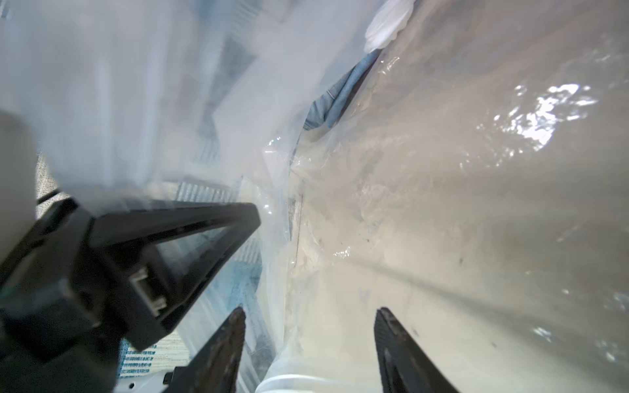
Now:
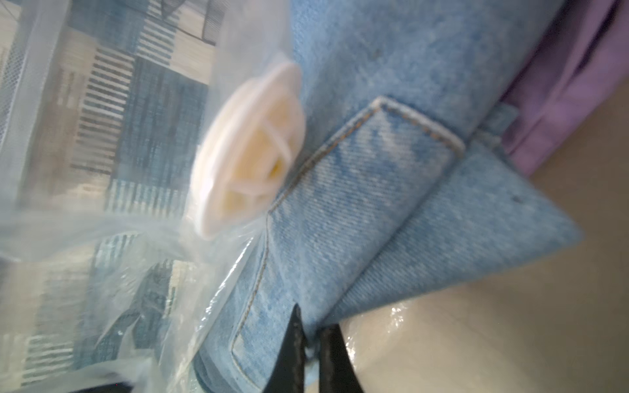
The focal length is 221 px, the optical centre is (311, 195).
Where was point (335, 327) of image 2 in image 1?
on the gripper
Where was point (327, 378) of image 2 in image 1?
on the gripper
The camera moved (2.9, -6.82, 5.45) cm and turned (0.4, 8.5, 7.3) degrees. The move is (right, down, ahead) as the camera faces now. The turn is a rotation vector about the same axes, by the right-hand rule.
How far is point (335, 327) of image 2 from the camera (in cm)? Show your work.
Same point in image 1: it moves with the camera, so can't triangulate
Depth by eye ≈ 7.8 cm
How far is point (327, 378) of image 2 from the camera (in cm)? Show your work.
Same point in image 1: it moves with the camera, so can't triangulate
Depth by eye ≈ 6.1 cm
